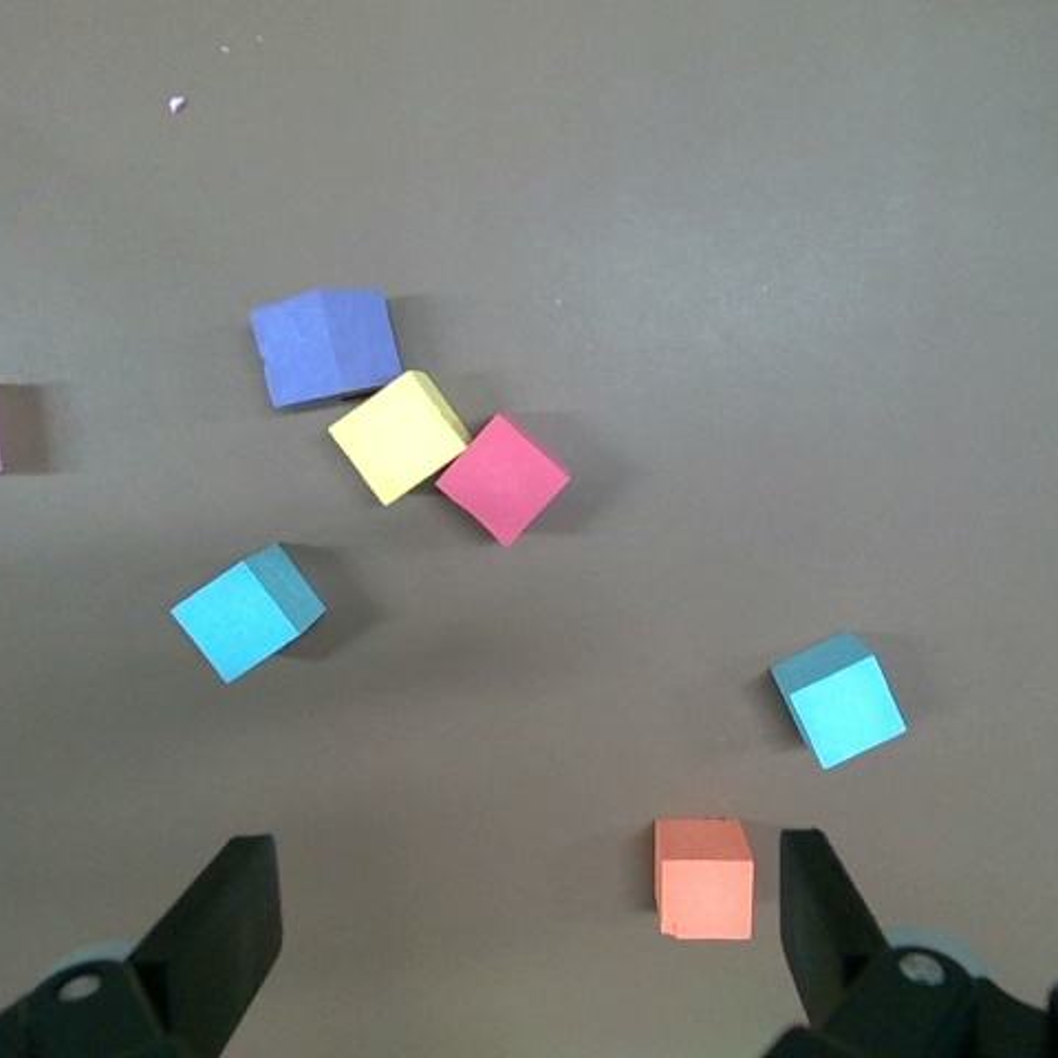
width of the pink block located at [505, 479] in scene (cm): 5.8
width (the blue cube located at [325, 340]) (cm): 7.9
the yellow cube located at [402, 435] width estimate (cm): 6.7
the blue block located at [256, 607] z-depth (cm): 53.1
